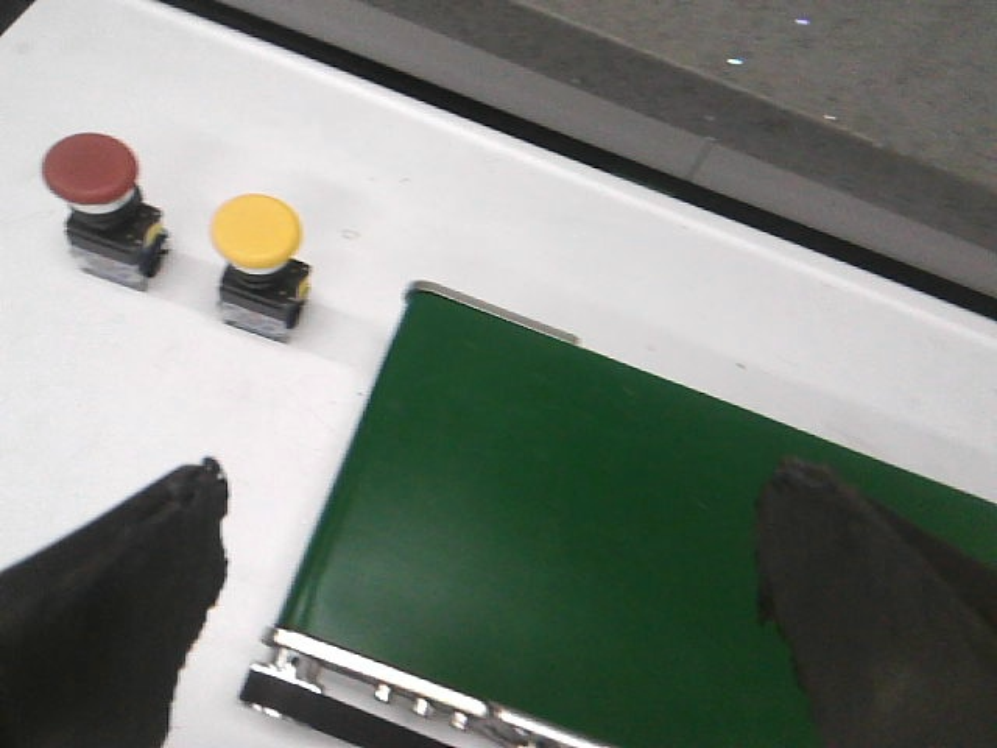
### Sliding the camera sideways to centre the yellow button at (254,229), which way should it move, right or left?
left

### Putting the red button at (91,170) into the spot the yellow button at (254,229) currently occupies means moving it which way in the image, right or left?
right

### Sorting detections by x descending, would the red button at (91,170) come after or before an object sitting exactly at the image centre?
after

